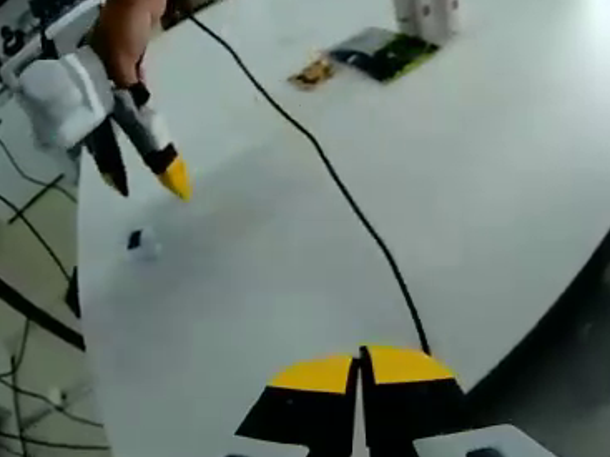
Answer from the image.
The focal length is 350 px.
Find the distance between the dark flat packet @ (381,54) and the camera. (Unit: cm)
43.6
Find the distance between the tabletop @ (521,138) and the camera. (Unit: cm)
28.7
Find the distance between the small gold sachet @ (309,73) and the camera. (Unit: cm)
45.8
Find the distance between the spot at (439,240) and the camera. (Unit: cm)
25.9
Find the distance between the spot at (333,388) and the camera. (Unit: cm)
8.9
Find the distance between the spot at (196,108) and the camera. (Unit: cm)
50.5
